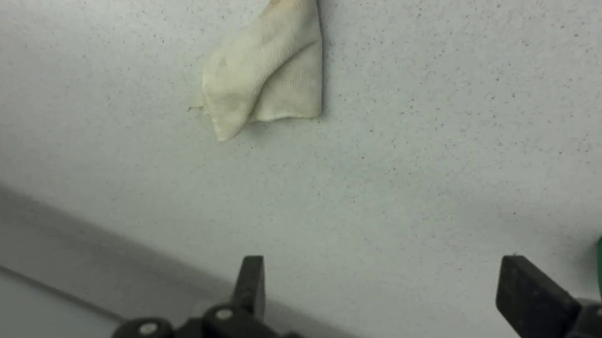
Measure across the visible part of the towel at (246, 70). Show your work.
Physical span ~ 12.2 cm
Edge pixels: (203, 70), (322, 70)
Span in the image = 322 - 203 = 119 px
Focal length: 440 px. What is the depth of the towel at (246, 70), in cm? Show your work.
Distance = focal length * physical span / span in the image = 440 * 12.2 / 119 = 45.1 cm
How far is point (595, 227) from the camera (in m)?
0.468
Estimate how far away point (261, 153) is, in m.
0.525
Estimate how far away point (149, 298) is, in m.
0.694
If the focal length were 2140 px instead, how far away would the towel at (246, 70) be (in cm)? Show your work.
Distance = focal length * physical span / span in the image = 2140 * 12.2 / 119 = 219.4 cm
